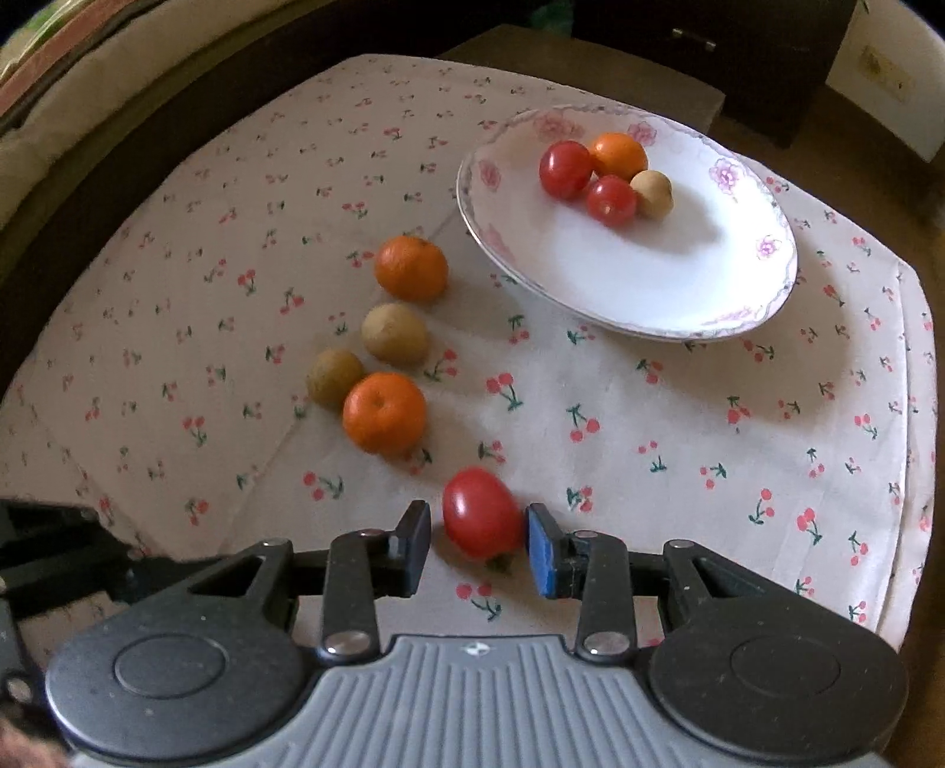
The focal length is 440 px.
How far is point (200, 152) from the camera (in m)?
0.279
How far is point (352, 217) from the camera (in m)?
0.239
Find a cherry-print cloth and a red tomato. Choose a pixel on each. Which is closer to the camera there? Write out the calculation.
Cherry-print cloth: pixel (782, 446), depth ≈ 17.6 cm
Red tomato: pixel (484, 518), depth ≈ 13.6 cm
Depths: 13.6 < 17.6
Closer: red tomato
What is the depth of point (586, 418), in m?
0.188
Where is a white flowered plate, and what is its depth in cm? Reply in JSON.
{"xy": [707, 273], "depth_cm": 20.7}
